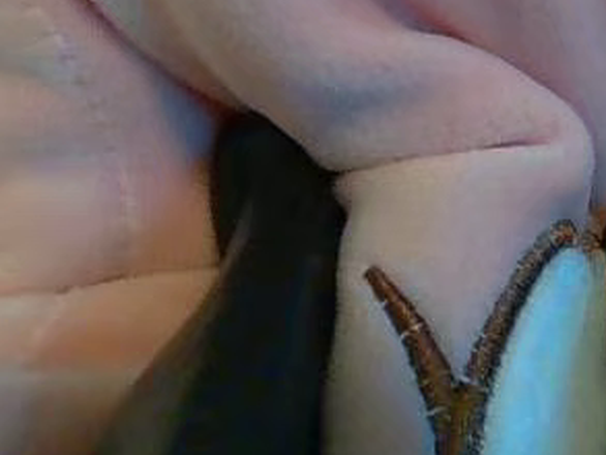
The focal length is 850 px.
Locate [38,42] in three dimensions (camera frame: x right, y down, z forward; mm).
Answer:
(-27, -19, 91)

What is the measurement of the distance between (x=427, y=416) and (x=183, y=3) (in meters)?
0.04

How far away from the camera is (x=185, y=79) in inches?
3.60

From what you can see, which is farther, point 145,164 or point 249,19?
point 145,164

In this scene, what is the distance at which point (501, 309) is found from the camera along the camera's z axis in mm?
71

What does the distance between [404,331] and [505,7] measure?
0.03 metres

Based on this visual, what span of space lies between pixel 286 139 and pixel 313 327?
2.6 cm

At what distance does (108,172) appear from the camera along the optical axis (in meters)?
0.10

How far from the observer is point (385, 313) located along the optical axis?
6.9cm

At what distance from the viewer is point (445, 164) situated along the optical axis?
7.5cm

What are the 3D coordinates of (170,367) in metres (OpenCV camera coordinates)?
(-0.009, 0.010, 0.064)

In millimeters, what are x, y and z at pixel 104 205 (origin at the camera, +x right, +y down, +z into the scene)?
(-22, -2, 98)

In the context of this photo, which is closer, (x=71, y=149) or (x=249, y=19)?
(x=249, y=19)

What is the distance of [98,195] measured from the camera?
0.321 ft

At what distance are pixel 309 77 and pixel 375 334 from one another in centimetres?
2.4

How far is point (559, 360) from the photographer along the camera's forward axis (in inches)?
2.86

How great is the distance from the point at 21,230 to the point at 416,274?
0.05m

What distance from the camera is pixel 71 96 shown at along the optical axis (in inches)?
3.69

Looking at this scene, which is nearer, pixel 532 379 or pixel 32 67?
pixel 532 379

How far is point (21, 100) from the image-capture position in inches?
3.73
